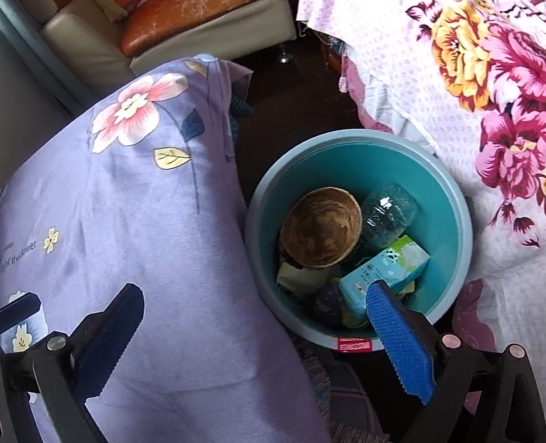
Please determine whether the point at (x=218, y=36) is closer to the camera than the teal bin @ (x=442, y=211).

No

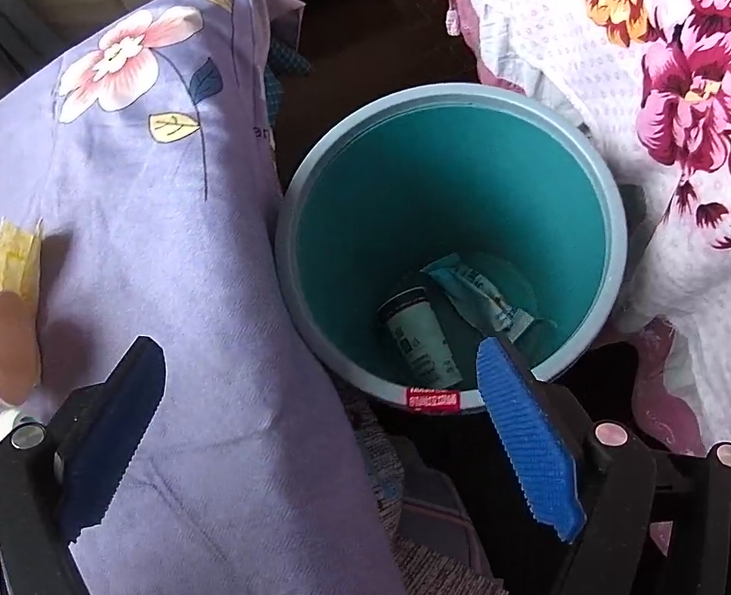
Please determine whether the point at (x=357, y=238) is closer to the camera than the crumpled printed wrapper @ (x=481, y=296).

Yes

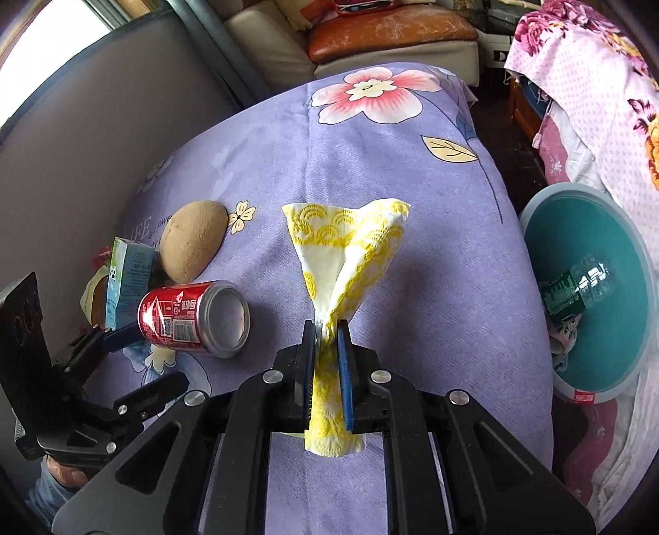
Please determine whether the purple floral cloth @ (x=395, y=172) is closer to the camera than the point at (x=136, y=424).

No

